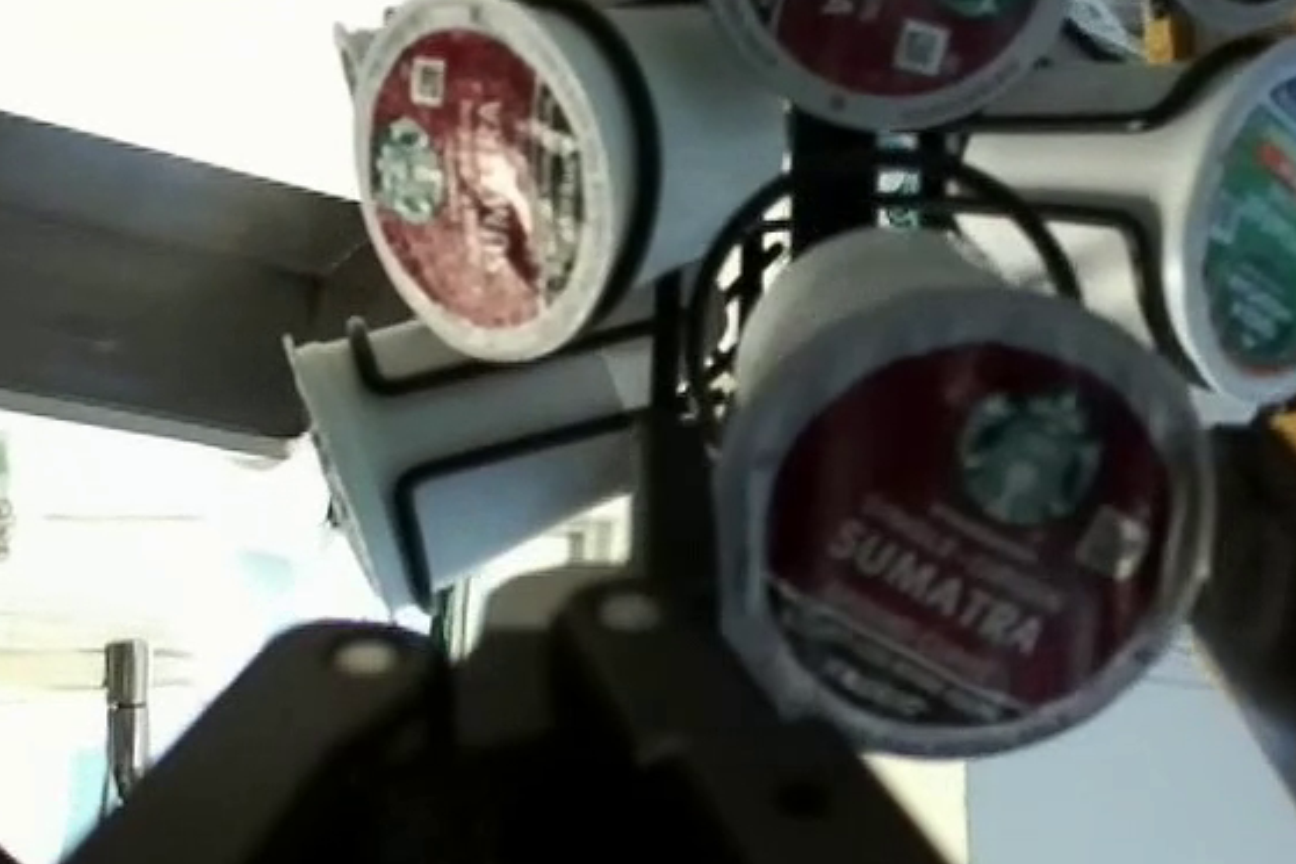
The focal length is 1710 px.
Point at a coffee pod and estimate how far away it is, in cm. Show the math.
Pixel: (934, 521)
Opposite edges: (725, 418), (1182, 619)
Apparent size = sqrt((1182 - 725)^2 + (619 - 418)^2) = 499 px
Physical size ≈ 4.7 cm
Distance from the camera = focal length * physical size / apparent size = 1710 * 4.7 / 499 = 16.1 cm
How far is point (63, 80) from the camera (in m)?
0.81
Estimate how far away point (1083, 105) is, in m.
0.23
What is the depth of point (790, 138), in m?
0.23
